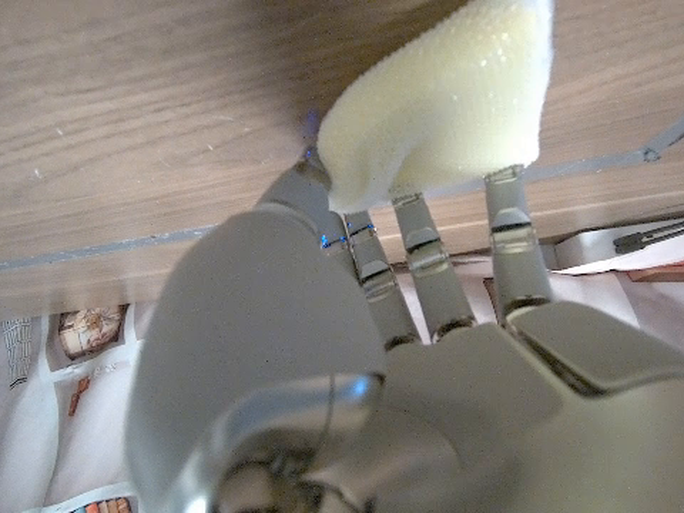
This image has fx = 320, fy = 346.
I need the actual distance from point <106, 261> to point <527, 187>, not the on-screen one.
35.9 cm
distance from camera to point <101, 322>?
58.0 cm
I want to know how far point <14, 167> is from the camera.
14.5 cm
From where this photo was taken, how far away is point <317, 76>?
10.8 cm
